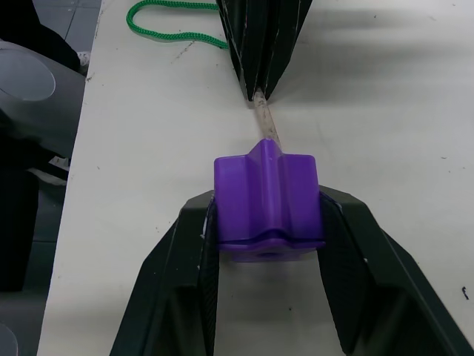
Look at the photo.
range to the small purple plastic cube: 0.076 metres.
width of the small purple plastic cube: 0.030 metres.
